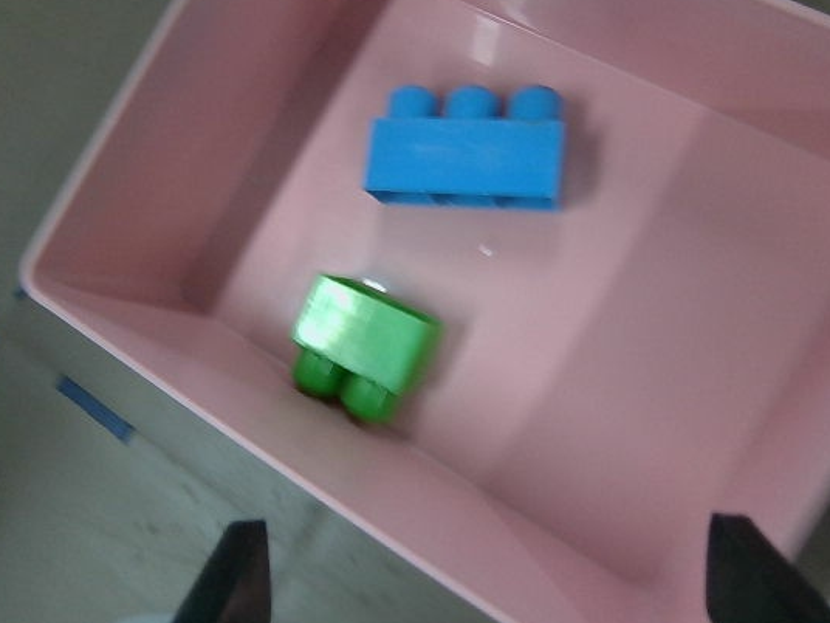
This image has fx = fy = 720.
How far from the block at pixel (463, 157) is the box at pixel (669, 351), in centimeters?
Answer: That's roughly 13.5 cm.
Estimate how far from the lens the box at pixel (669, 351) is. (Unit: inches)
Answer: Approximately 13.5 in.
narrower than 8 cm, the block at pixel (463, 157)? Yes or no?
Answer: yes
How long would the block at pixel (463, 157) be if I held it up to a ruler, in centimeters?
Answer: I'd guess 9.5 cm.
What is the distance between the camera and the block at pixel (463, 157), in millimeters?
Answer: It's about 344 mm away.
